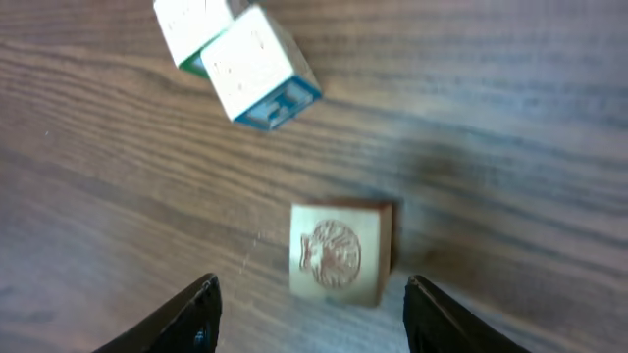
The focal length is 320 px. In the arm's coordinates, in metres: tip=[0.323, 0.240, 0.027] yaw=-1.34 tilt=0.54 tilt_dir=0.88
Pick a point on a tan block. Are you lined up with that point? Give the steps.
Tan block: pixel (339, 254)
Going straight down, the gripper lands at: (318, 284)
Gap right in the picture ≈ 0.006 m
Gap up in the picture ≈ 0.010 m
Picture right, in the arm's axes = (cos(yaw), sin(yaw)) = (cos(-1.34), sin(-1.34)) = (0.229, -0.973)
Picture up, in the arm's axes = (-sin(yaw), cos(yaw)) = (0.973, 0.229)
Move = gap right · picture right + gap up · picture up = 0.006 · (0.229, -0.973) + 0.010 · (0.973, 0.229) = (0.011, -0.004) m
Goal = tip + move = (0.323, 0.240) + (0.011, -0.004) = (0.334, 0.236) m
Distance to move = √(0.011² + (-0.004)²) = 0.012 m
Lined up (within 0.02 m)? 0.012 < 0.02, so yes
